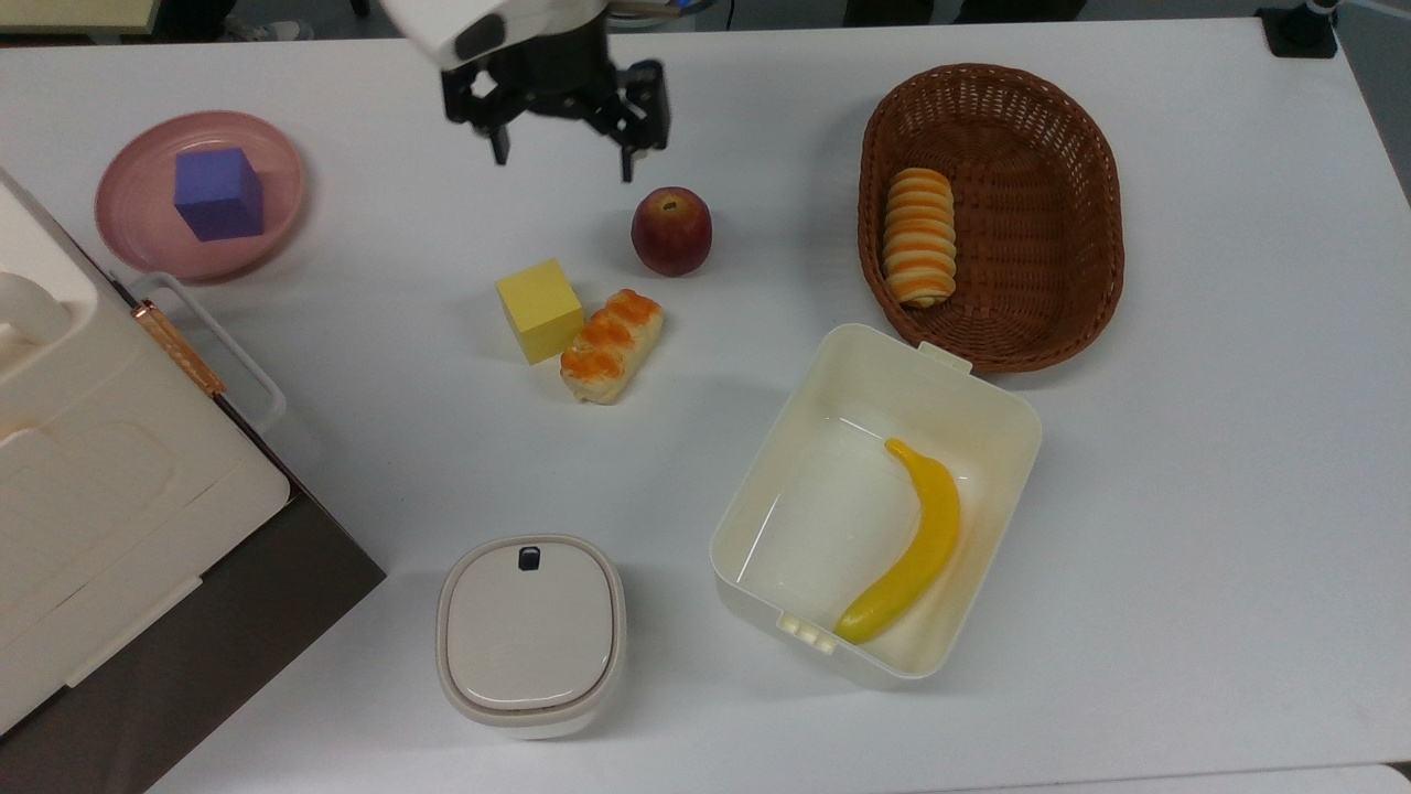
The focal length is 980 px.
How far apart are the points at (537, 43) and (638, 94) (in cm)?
8.4
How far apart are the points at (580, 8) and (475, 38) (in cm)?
6.0
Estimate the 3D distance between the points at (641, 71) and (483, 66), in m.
0.102
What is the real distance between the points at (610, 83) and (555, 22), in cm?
8.6
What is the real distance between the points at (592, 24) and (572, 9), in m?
0.032
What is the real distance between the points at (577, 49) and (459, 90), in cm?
11.1
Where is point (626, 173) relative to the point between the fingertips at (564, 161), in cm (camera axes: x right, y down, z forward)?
4.6, 1.2, -1.4
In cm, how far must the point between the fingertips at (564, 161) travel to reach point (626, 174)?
5.0
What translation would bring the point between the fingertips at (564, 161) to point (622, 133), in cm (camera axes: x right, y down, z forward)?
4.6, -0.5, -5.5
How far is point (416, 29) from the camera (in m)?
0.511
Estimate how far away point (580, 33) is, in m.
0.563
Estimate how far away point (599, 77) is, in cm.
61.5
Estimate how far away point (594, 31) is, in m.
0.575
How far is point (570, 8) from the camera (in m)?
0.534
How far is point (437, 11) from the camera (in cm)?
50.9
